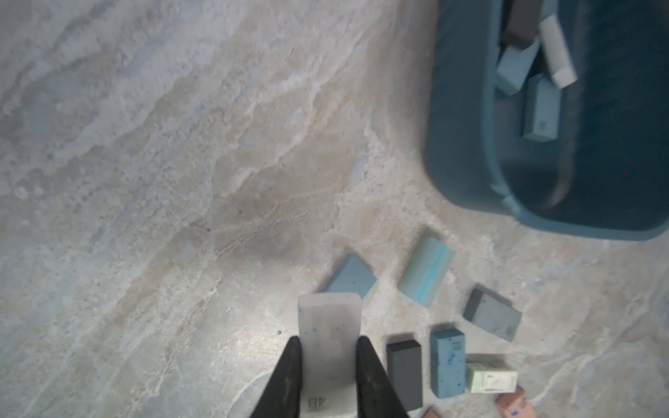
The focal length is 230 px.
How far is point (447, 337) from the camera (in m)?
0.177
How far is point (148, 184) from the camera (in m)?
0.138
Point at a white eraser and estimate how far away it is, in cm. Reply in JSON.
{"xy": [329, 318], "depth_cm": 8.7}
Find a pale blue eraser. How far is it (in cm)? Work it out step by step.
Location: (353, 277)
Endpoints: (336, 270), (367, 293)
Apparent size = √((367 − 336)² + (293 − 270)²) = 39 px
Real size ≈ 2.7 cm
Depth = focal length × real size / apparent size = 230 × 2.7 / 39 = 15.9 cm
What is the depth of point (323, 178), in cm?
16.0
